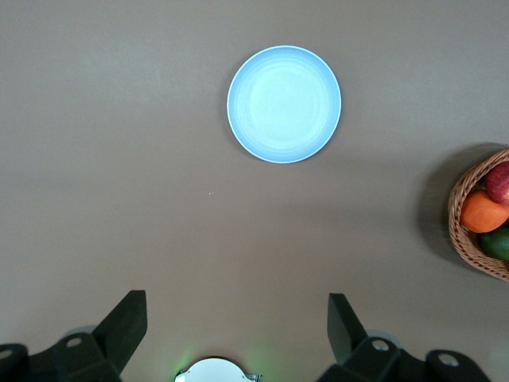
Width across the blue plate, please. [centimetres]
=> Roughly 19.7 cm
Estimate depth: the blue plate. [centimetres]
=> Roughly 55.3 cm
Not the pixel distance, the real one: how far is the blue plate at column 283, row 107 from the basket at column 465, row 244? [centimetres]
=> Roughly 42.6 cm
